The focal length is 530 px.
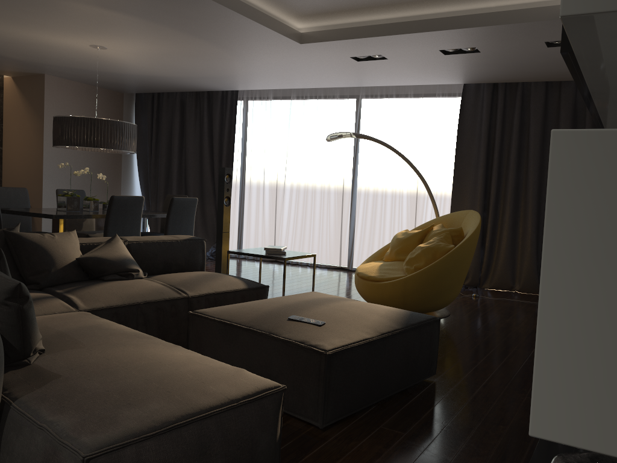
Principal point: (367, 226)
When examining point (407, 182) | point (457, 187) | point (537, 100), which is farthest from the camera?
point (407, 182)

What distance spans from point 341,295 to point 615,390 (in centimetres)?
558

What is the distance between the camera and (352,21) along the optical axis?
4.91 meters

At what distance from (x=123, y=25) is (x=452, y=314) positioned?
4035 mm

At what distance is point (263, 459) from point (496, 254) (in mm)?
5169

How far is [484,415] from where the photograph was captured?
8.92ft

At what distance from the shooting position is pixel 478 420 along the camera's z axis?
104 inches

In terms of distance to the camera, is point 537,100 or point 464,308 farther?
point 537,100

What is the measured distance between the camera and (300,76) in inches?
256

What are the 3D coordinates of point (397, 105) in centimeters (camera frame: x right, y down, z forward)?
(42, -165, 728)

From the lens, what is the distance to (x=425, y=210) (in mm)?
7098

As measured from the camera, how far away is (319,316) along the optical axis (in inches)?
112

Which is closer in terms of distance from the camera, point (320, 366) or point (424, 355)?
point (320, 366)

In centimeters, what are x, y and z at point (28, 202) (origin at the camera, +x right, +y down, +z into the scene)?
(-381, -27, 596)

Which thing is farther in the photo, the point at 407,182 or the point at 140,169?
the point at 140,169

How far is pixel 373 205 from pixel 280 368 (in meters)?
5.05

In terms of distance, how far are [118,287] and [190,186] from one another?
17.4 feet

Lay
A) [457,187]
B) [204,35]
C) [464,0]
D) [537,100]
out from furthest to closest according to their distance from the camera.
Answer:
[457,187] > [537,100] > [204,35] > [464,0]

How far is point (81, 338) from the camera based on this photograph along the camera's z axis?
7.23 feet

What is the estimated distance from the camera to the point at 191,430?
1616mm

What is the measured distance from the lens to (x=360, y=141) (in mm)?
7457

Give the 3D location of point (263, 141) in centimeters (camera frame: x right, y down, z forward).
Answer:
(-158, -129, 805)

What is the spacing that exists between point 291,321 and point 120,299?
1104 mm
